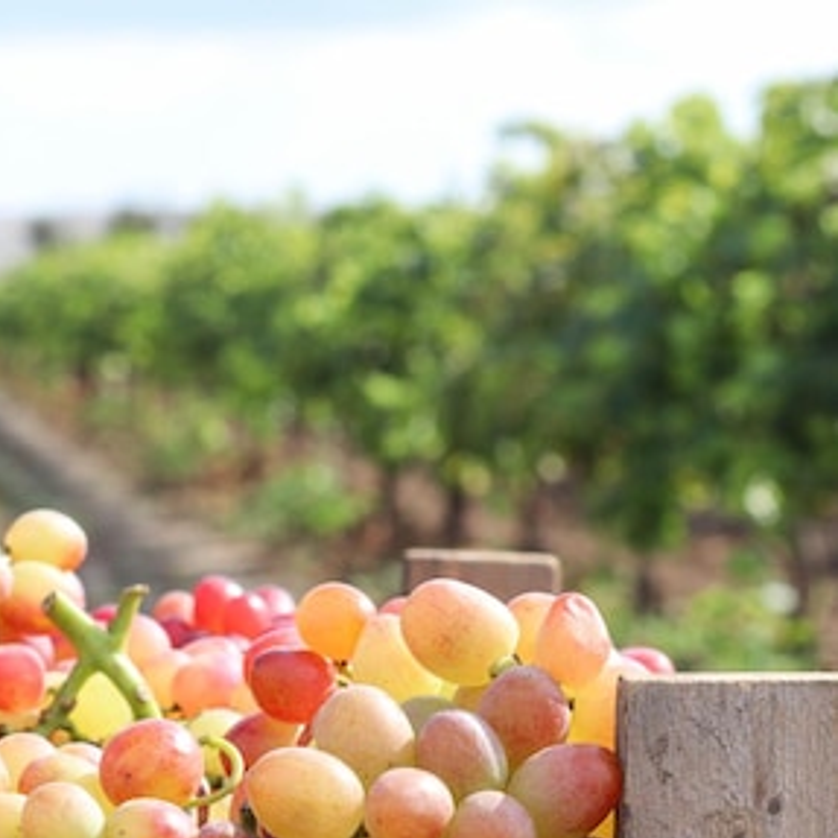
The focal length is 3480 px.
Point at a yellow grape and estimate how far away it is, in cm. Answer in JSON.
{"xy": [305, 798], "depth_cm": 71.7}
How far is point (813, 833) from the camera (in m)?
0.713
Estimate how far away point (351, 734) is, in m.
0.734
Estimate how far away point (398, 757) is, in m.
0.736
